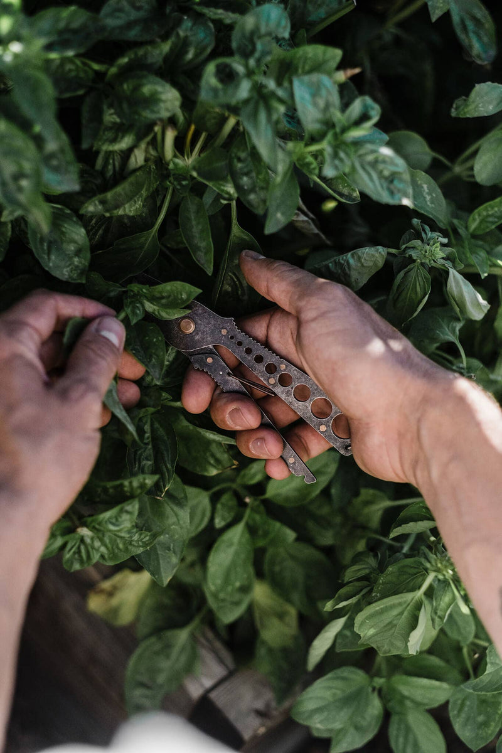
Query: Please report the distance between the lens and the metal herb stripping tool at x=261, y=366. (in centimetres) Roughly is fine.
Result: Its depth is about 53 centimetres.
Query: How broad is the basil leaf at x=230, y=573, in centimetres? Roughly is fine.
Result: Around 3 centimetres across.
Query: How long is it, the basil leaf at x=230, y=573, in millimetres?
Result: Somewhere around 67 millimetres.
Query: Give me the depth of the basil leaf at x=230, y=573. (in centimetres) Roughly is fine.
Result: I'd say 61 centimetres.
